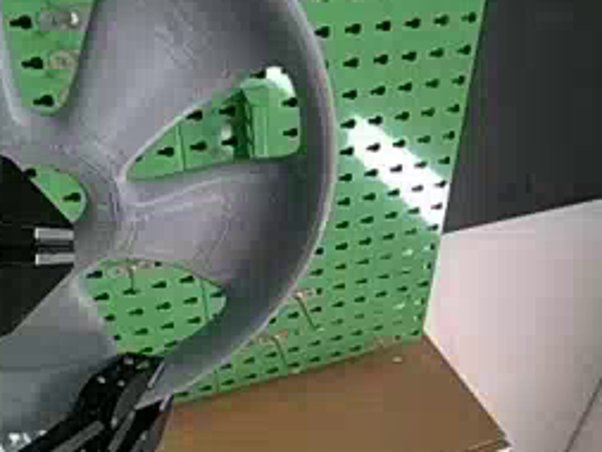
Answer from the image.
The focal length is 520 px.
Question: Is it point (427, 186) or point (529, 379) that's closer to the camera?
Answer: point (427, 186)

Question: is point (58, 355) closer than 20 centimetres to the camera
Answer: no

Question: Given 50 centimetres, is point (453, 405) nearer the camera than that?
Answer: no

